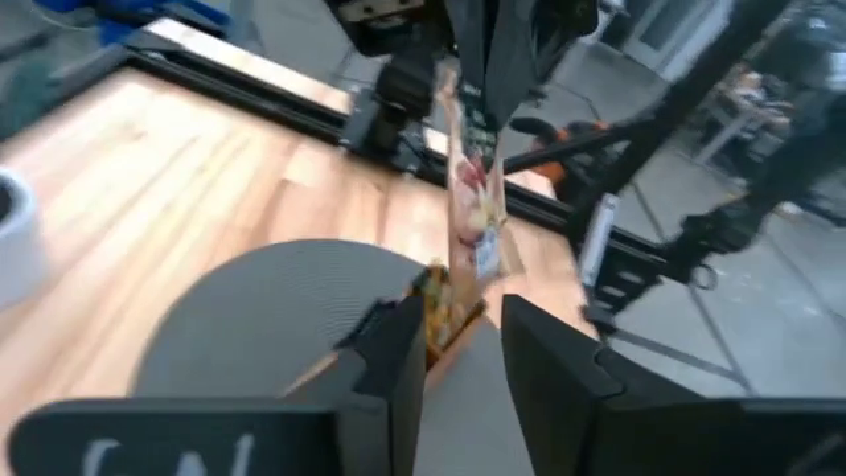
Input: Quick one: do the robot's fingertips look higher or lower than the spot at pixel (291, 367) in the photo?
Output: Higher
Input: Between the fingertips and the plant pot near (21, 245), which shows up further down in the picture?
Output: The fingertips
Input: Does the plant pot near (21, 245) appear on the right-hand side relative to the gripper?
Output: No
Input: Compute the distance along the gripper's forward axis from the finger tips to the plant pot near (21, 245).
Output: 19.2 centimeters
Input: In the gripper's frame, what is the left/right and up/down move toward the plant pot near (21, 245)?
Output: Left by 30.6 centimeters, then down by 5.2 centimeters
